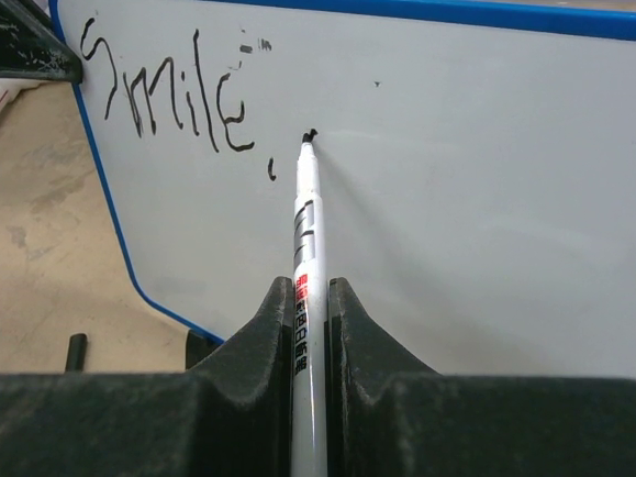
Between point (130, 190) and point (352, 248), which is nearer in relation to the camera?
point (352, 248)

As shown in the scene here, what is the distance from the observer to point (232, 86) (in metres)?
0.201

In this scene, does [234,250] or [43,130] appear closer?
[234,250]

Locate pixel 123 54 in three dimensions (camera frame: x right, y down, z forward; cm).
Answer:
(-9.2, -8.7, 22.5)

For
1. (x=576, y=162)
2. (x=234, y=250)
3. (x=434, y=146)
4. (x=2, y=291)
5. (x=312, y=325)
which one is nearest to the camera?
(x=312, y=325)

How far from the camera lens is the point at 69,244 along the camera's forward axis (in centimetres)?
43.2

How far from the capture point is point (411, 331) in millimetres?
223

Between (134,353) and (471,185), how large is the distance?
278 millimetres

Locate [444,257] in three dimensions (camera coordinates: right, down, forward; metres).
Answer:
(0.051, 0.008, 0.191)

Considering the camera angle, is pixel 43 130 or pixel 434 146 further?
pixel 43 130

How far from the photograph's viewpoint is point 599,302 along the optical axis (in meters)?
0.166

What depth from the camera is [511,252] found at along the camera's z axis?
17.4 centimetres

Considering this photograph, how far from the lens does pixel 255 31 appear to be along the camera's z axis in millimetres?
182

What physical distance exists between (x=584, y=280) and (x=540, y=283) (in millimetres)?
15

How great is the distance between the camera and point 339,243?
216 millimetres

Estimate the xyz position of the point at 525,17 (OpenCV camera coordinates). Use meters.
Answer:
(0.058, -0.062, 0.133)

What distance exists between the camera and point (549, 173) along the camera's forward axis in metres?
0.152

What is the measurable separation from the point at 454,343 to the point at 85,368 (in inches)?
10.73

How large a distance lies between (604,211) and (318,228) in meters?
0.091

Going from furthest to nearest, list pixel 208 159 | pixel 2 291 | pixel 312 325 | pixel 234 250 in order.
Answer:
pixel 2 291
pixel 234 250
pixel 208 159
pixel 312 325

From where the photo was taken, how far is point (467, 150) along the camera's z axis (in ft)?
0.535

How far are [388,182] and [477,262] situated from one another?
0.046m

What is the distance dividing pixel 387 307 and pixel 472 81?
4.34 inches
